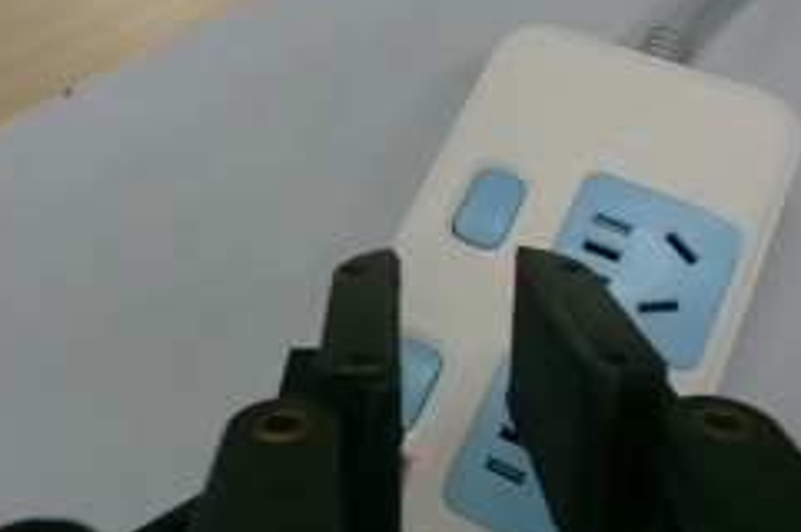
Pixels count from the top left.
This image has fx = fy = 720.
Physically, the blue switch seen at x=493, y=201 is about 1.8 cm in length.
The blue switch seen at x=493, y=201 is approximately 1.2 cm in width.
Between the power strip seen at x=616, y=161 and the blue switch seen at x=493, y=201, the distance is 2.8 cm.
